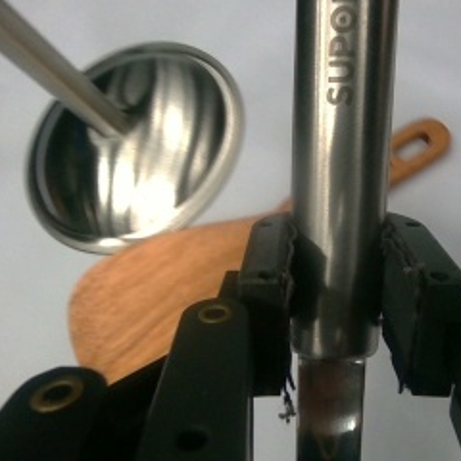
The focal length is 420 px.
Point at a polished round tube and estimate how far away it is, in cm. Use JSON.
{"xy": [102, 118], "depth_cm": 23.3}
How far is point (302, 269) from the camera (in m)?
0.096
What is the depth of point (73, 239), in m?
0.244
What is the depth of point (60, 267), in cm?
24.2
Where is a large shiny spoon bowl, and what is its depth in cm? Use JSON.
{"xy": [133, 148], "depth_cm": 25.1}
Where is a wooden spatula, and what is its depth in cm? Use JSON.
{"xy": [137, 291], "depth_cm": 21.8}
